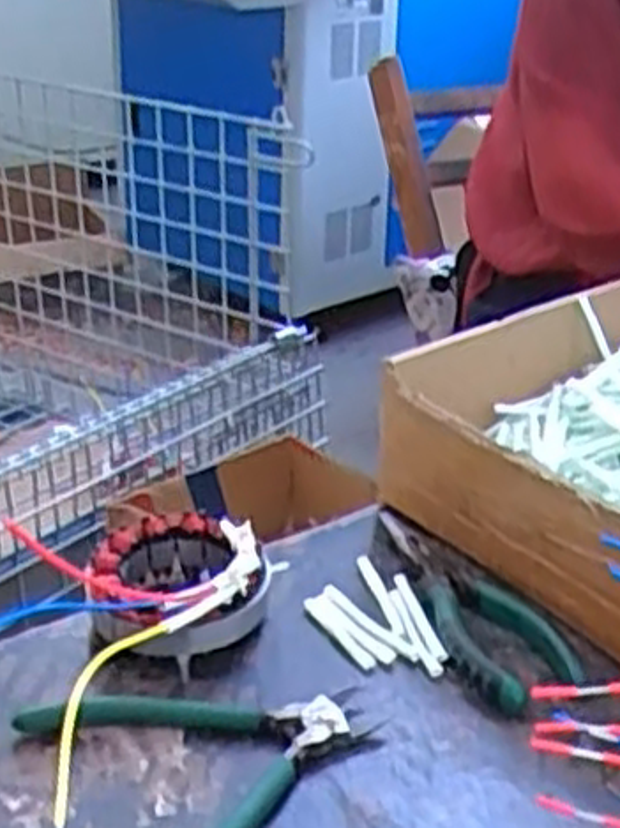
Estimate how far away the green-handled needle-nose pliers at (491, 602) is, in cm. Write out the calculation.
Edges: (378, 525), (529, 697)
Real span across the line of sight ≈ 11.6 cm
Apparent span = sqrt((529 - 378)^2 + (697 - 525)^2) = 229 px
Focal length ≈ 1170 px
Distance from the camera = focal length * real span / apparent span = 1170 * 11.6 / 229 = 59.3 cm
